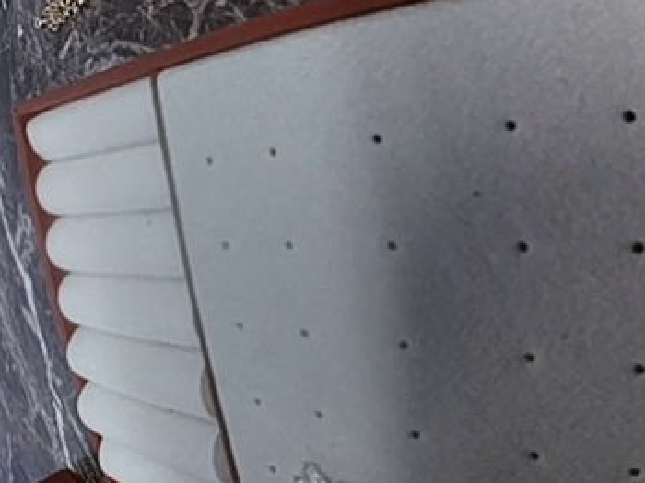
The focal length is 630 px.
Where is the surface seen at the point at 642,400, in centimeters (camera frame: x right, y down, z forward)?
(3.8, 1.9, 6.6)

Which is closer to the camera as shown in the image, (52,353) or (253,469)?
(253,469)

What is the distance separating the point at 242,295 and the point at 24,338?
17.2 cm

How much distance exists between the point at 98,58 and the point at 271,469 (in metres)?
0.112

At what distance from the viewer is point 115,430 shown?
14.9cm

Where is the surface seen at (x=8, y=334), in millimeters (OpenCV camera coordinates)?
(-136, 40, 249)

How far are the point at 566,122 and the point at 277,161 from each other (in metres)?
0.044

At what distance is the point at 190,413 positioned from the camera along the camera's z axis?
12.6cm

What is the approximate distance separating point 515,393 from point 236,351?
0.052 meters

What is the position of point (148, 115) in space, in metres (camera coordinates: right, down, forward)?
(-0.032, -0.023, 0.112)

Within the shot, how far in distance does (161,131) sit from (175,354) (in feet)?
0.150

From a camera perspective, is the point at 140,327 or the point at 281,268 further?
the point at 140,327

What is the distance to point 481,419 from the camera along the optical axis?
82 mm

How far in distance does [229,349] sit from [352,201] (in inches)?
1.61

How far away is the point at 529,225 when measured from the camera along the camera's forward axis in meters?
0.071

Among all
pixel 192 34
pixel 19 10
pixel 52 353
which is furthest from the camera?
pixel 52 353

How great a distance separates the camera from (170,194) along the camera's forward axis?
11.2 centimetres

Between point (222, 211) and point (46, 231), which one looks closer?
point (222, 211)

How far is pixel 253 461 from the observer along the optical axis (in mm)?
116

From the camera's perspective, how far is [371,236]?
3.38 inches

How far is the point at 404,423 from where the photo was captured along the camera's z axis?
9.0cm

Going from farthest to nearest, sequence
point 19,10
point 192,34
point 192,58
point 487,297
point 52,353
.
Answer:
point 52,353 > point 19,10 > point 192,34 > point 192,58 > point 487,297

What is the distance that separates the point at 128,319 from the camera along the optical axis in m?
0.136
